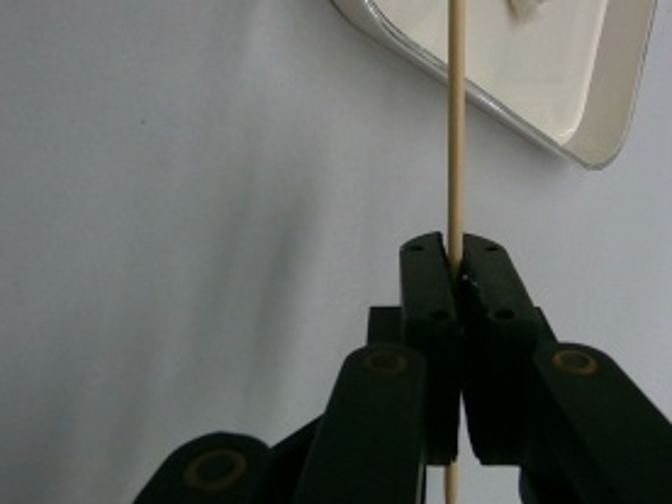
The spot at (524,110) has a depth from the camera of 17.5cm.
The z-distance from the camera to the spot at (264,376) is 12.9cm.
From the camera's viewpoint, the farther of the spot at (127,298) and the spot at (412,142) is the spot at (412,142).
